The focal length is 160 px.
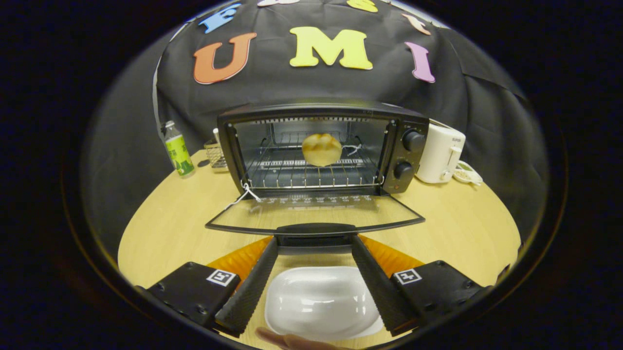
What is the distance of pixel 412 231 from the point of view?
0.720ft

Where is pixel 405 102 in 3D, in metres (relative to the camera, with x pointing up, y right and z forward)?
(0.401, 0.398, 0.542)

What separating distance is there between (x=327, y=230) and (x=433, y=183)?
0.351m

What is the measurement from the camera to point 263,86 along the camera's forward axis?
0.477 meters

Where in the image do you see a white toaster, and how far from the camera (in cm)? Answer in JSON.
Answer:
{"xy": [441, 153], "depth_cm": 26.1}

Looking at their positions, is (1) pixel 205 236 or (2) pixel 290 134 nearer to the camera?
(1) pixel 205 236

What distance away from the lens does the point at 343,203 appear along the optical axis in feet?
0.954

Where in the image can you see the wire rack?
(311, 176)

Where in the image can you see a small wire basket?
[215,154]

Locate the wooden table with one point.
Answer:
(165, 228)

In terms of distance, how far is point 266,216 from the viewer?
0.263 metres

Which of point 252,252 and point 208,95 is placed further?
point 208,95

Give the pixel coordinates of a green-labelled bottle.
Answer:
[178,150]

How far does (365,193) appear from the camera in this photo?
30.0 cm

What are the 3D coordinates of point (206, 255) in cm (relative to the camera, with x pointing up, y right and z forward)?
(-13.3, -17.1, 17.8)

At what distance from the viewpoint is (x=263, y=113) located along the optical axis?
18.2cm

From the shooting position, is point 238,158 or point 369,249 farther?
point 238,158

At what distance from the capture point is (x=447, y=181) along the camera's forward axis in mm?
307

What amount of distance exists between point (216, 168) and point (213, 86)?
438mm

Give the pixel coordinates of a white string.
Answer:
[247, 187]

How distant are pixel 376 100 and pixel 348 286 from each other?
682 millimetres

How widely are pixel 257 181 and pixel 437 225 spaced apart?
13.98 inches

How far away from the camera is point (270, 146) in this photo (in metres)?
0.397
